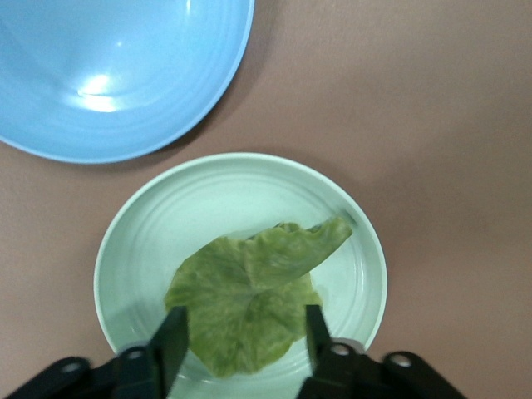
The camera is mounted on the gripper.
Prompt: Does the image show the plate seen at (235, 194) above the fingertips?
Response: Yes.

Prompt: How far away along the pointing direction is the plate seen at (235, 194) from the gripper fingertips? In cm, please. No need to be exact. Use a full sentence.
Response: Only counting the approach direction, the plate seen at (235, 194) is forward of the fingertip plane by 6 cm.

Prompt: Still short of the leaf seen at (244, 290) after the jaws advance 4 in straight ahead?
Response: No

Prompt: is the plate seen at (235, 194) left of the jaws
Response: Yes

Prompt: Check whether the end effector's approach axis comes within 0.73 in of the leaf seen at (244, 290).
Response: Yes

